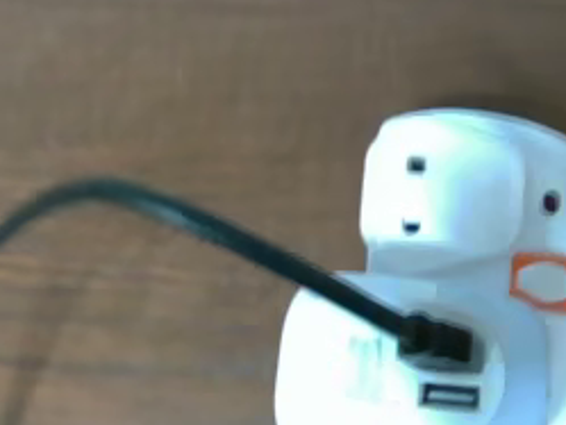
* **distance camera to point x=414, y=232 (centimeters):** 22
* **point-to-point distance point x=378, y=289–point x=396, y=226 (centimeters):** 4
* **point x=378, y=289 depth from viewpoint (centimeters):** 19
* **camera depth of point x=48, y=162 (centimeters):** 30
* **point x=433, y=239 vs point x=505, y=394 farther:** point x=433, y=239
